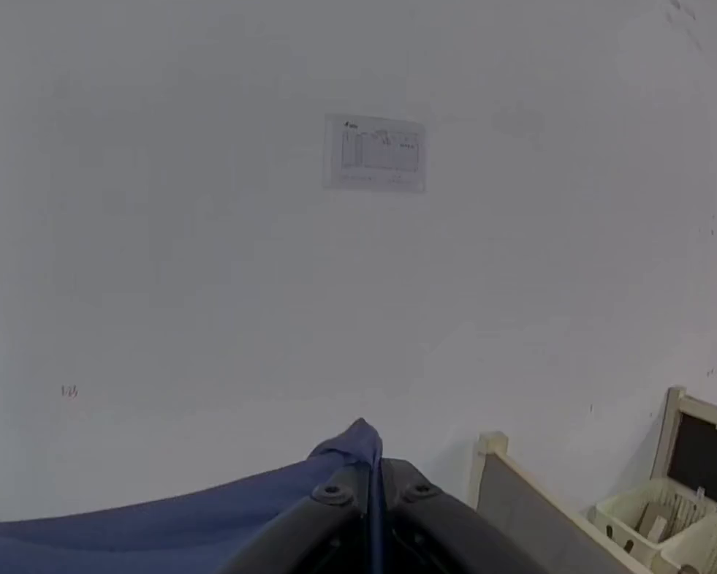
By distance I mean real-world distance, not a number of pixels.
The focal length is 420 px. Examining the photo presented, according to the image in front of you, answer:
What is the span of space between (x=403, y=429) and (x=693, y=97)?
154.7 cm

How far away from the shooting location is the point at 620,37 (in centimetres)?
99.4

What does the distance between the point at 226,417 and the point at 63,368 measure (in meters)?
0.372

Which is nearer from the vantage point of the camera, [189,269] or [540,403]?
[189,269]

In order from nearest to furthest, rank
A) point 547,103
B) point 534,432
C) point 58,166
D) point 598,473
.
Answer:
point 58,166 → point 547,103 → point 534,432 → point 598,473

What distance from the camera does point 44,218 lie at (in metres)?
0.694

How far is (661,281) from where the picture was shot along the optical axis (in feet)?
3.559

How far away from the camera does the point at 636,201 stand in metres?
1.034

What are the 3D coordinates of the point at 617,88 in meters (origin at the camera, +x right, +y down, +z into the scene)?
(0.770, -0.602, 0.996)

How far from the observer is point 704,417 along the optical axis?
1.008 metres

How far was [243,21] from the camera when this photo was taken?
2.458 ft

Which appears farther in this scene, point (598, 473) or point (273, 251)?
point (598, 473)

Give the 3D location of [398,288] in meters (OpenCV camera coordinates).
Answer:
(0.085, 0.003, 0.881)

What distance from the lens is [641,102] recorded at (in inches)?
40.43

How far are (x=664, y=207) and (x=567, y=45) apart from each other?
1.941 feet

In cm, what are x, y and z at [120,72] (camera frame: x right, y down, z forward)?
(-49.9, -44.1, 70.0)

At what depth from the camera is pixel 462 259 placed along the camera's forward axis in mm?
911

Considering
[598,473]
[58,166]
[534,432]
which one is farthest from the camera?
[598,473]

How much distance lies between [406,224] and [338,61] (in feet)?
1.257

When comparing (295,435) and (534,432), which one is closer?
(295,435)

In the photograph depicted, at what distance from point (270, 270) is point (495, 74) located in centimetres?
71.0

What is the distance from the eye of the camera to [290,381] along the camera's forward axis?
842 millimetres

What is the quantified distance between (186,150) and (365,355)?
56.0cm
